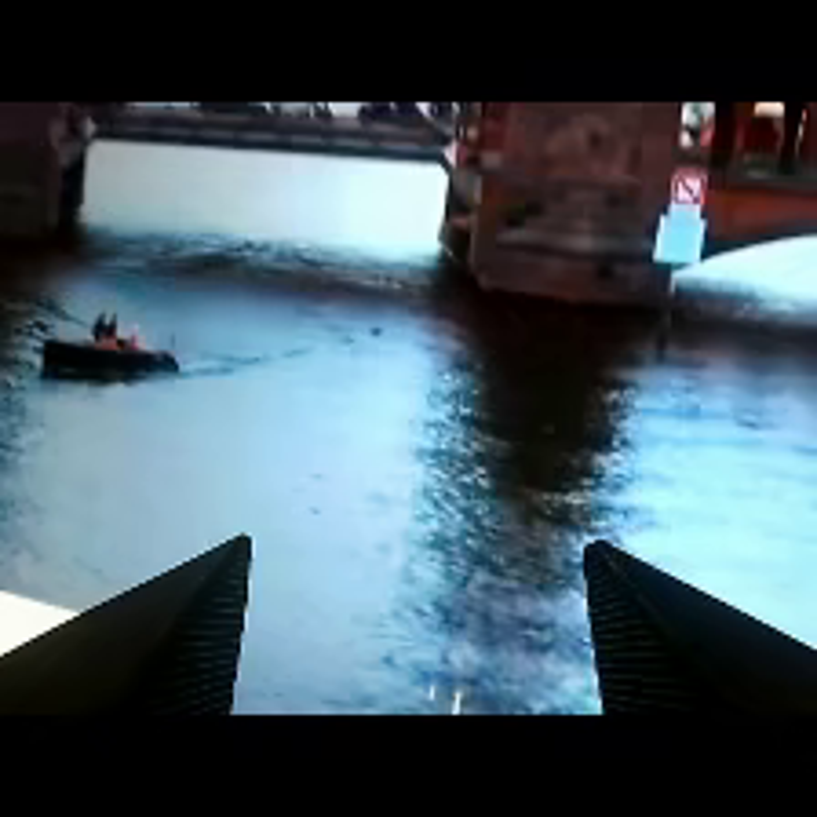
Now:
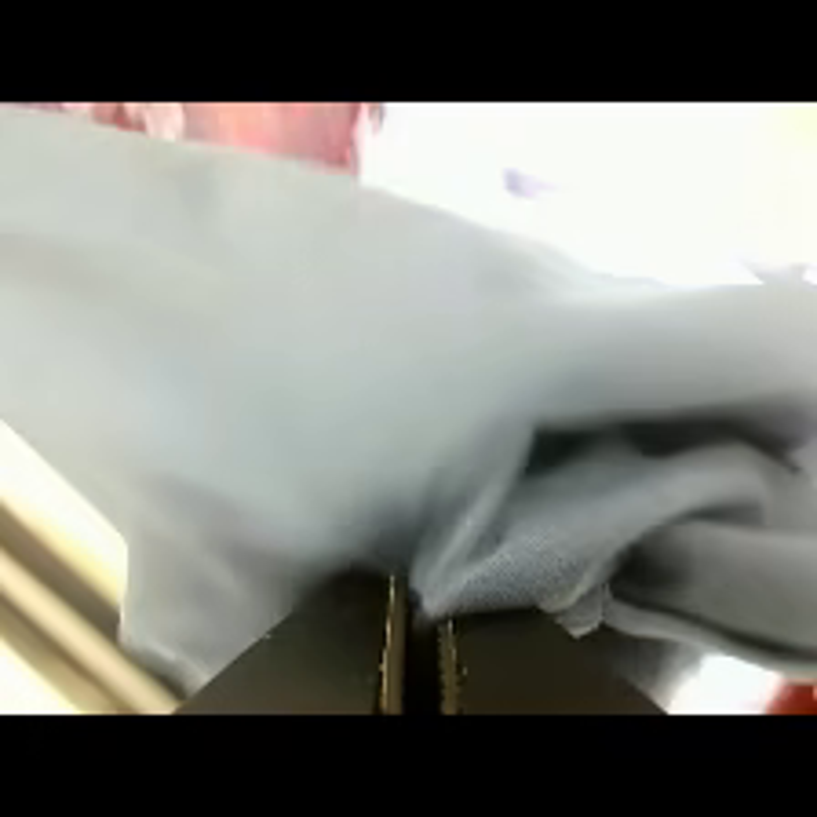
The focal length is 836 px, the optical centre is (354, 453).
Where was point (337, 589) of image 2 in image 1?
on the gripper
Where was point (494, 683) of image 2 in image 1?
on the gripper
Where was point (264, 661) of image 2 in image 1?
on the gripper
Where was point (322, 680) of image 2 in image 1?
on the gripper
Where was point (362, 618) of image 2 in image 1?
on the gripper
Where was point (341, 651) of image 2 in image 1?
on the gripper
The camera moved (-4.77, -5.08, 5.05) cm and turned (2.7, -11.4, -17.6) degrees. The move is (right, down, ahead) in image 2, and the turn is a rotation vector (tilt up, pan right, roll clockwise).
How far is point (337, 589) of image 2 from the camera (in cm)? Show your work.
In image 1: it moves with the camera, so can't triangulate
Depth: about 13.6 cm
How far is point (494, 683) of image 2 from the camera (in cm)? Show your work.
In image 1: it moves with the camera, so can't triangulate
Depth: about 10.4 cm
